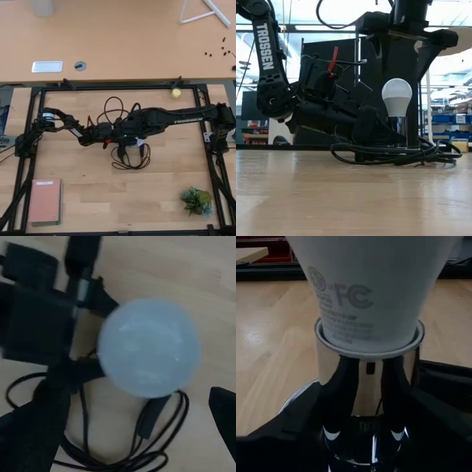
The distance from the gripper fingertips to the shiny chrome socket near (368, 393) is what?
1.3 inches
